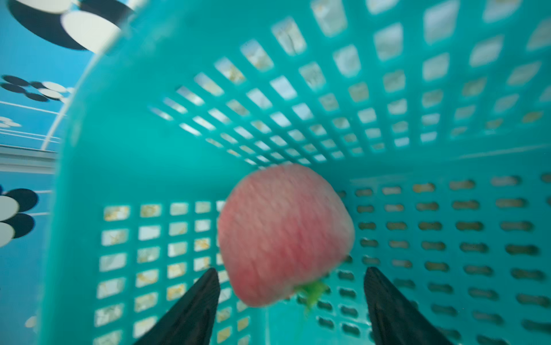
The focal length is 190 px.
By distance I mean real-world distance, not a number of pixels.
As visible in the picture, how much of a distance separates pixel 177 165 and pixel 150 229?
0.112ft

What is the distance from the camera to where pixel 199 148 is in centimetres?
11.1

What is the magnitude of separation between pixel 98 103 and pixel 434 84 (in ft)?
0.42

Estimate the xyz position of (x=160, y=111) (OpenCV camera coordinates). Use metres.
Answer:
(-0.058, -0.025, 0.089)

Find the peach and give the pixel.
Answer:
(283, 236)

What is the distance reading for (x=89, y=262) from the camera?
0.08 metres

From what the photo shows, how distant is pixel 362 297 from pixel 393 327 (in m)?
0.05

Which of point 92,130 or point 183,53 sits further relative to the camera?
point 92,130

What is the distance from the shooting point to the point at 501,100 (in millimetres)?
69

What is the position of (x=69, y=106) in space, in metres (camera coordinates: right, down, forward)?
(-0.094, -0.025, 0.083)

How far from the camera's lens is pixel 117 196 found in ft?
0.30

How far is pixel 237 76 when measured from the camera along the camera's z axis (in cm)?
7.0

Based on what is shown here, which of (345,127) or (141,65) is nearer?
(141,65)

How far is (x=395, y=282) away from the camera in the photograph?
107mm

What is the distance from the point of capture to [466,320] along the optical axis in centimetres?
9.1

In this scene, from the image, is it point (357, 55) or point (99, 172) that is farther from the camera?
point (99, 172)

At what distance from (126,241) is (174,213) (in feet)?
0.08

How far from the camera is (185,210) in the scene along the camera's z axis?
0.377 feet
